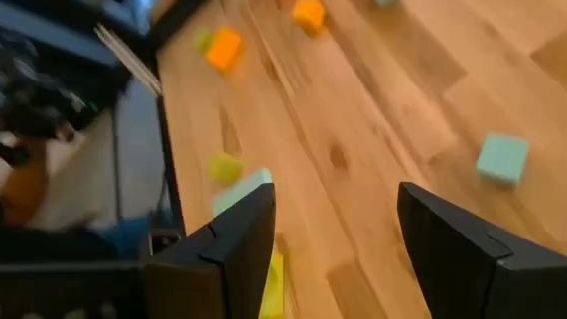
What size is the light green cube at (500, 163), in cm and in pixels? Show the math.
Actual span ≈ 3.4 cm
Edges: (496, 179), (509, 136)
Span in pixels = √((509 - 496)² + (179 - 136)²) = 45 px
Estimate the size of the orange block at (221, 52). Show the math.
Actual span ≈ 6.3 cm
Edges: (215, 65), (234, 30)
Span in pixels = √((234 - 215)² + (65 - 30)²) = 40 px
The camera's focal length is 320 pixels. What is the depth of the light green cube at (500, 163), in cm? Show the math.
Depth = focal length · actual span / span in pixels = 320 · 3.4 / 45 = 24.2 cm
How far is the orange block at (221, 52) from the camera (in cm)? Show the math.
Depth = focal length · actual span / span in pixels = 320 · 6.3 / 40 = 50.4 cm
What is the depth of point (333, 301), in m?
0.311
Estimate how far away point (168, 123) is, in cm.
56.6
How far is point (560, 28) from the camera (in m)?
0.275
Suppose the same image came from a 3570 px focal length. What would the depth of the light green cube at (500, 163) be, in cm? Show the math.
Depth = focal length · actual span / span in pixels = 3570 · 3.4 / 45 = 269.7 cm
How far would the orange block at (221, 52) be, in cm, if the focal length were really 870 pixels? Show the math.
Depth = focal length · actual span / span in pixels = 870 · 6.3 / 40 = 137.0 cm
